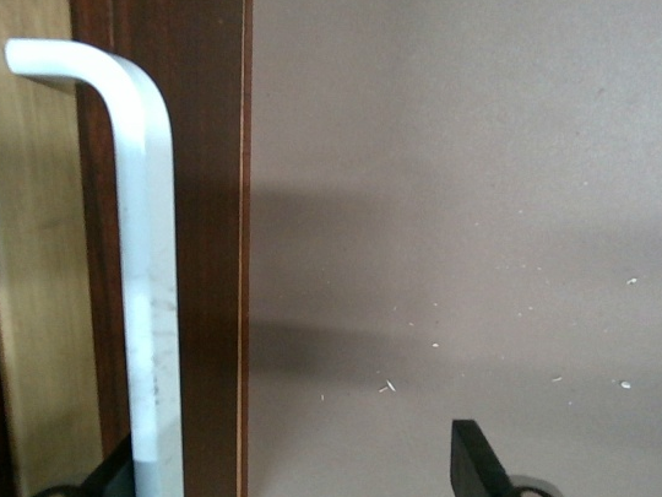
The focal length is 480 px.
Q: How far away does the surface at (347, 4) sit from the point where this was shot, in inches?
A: 9.2
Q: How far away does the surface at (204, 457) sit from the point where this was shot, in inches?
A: 9.4
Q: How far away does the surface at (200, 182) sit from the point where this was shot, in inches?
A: 8.4
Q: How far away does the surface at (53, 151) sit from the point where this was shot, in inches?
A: 4.8
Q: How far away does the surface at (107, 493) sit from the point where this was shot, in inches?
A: 4.4
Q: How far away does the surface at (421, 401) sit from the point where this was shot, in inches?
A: 10.3
